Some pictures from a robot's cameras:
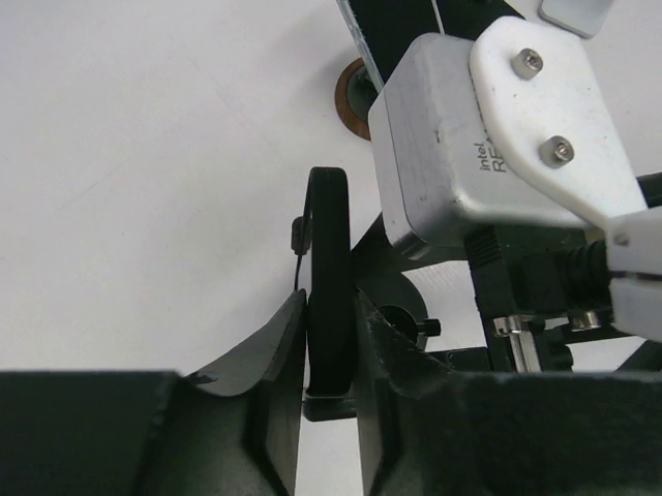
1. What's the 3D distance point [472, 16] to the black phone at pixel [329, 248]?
They're about 392 mm apart.
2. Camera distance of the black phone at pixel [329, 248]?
That's 141 mm.
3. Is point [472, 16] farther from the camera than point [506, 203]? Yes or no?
Yes.
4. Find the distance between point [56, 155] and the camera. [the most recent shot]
It's about 385 mm away.
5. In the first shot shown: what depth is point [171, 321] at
362 mm from the camera.
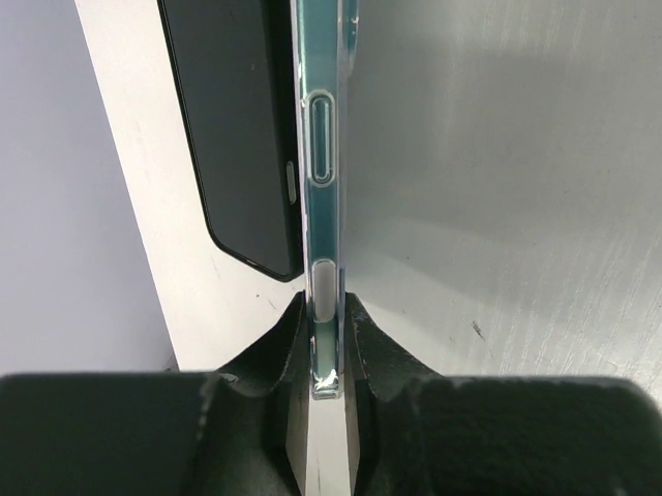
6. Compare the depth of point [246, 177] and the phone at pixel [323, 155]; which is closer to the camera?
Pretty sure it's the phone at pixel [323, 155].
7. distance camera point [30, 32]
Somewhere near 299 mm.
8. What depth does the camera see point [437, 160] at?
Roughly 125 mm from the viewpoint.
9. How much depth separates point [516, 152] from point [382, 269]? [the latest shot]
About 54 mm further away.
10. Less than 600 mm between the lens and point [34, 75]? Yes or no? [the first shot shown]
Yes.
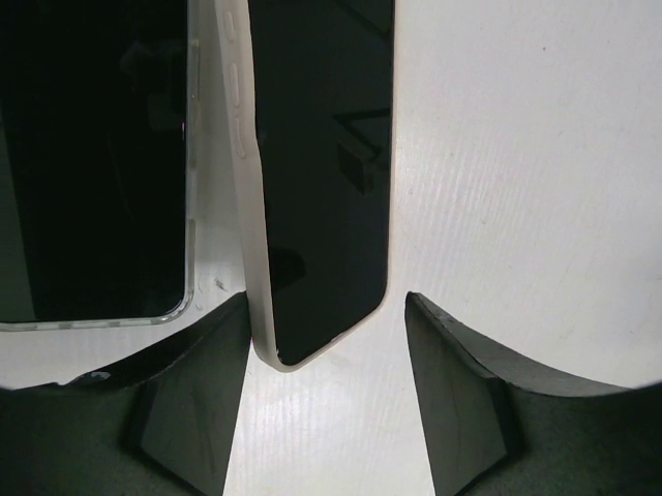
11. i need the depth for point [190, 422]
Maybe 85 mm.
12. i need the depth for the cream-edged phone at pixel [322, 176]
That's 140 mm.
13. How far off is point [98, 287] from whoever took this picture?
Estimated at 150 mm.
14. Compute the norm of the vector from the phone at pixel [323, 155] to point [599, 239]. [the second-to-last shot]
Close to 73 mm.
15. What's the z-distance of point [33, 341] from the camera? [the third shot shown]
157 mm.
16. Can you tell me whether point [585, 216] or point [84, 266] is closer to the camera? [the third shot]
Point [84, 266], it seems.
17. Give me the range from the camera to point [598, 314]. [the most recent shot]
271 mm from the camera.
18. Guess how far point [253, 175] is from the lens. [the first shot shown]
It's 386 mm away.
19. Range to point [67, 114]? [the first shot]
That's 392 mm.
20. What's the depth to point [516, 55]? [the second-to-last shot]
Approximately 98 mm.
